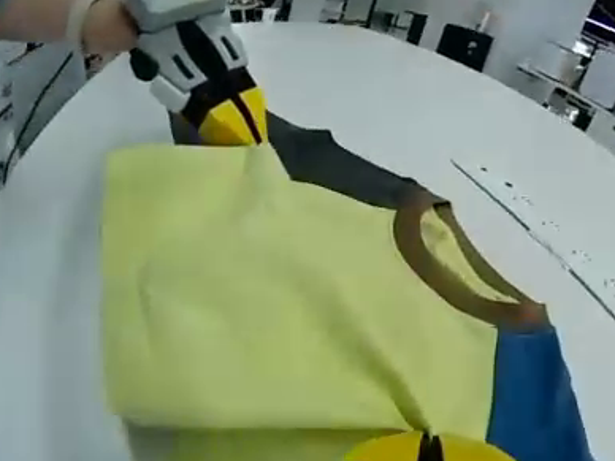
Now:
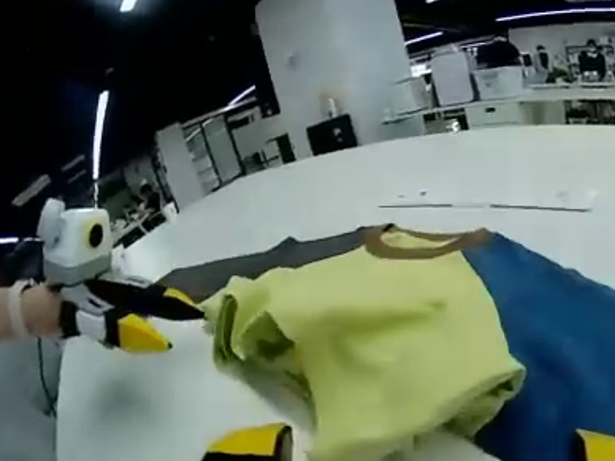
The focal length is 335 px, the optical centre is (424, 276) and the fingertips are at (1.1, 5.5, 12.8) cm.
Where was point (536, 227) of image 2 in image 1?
[592, 338]
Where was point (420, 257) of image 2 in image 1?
[445, 294]
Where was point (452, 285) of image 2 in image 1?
[452, 374]
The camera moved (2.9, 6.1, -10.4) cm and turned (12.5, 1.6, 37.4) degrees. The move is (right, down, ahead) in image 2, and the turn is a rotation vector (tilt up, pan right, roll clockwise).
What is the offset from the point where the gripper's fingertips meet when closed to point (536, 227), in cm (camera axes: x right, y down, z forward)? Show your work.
Same point in image 1: (592, 338)
Lens distortion: too large to triangulate
Depth by eye ≈ 32.0 cm
Right of the camera ≈ 11.2 cm
Down from the camera ≈ -5.0 cm
Offset = (right, down, depth) - fingertips = (11.2, -5.0, 32.0) - (1.1, 5.5, 12.8) = (10.1, -10.5, 19.2) cm
Would closing now pinch that exact spot? no
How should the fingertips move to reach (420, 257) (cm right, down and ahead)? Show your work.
Same point in image 1: (445, 294)
Lens distortion: small
Without the rotation = (445, 294) rotated by (-12.5, -1.6, -37.4) degrees = (467, 350)
Parallax in y = 350 - 257 = 93 px
Pixels from centre = 350 - 276 = 74 px
Depth = (focal length · move down - pixels from centre · move ahead) / parallax = (335 · 6.1 - 74 · (-10.4)) / 93 = (2043.5 - (-769.6)) / 93 = 2813.1 / 93 = 30.2 cm
Right of the camera = (x - centre x) · depth / focal length = (420 - 424) · 30.2 / 335 = -0.4 cm
Down from the camera = (y - centre y) · depth / focal length = (257 - 276) · 30.2 / 335 = -1.7 cm
Offset = (right, down, depth) - fingertips = (-0.4, -1.7, 30.2) - (1.1, 5.5, 12.8) = (-1.5, -7.2, 17.4) cm
Would closing now pinch that exact spot? no
